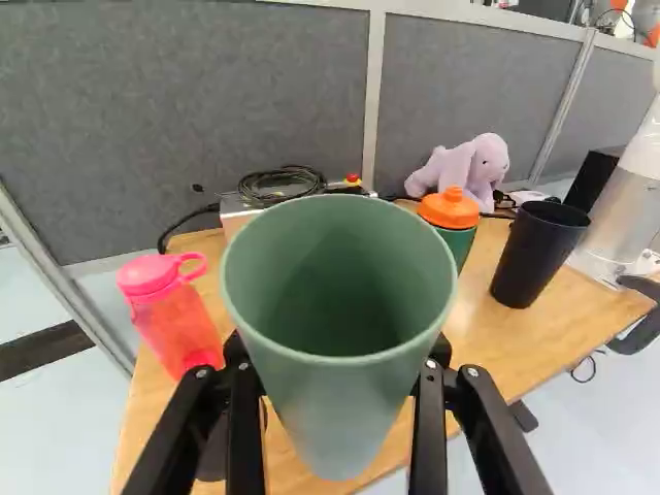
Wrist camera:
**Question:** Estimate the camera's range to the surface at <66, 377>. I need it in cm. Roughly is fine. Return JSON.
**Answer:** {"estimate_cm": 103}

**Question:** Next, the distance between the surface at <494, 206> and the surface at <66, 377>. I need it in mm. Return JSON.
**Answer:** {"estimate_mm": 1819}

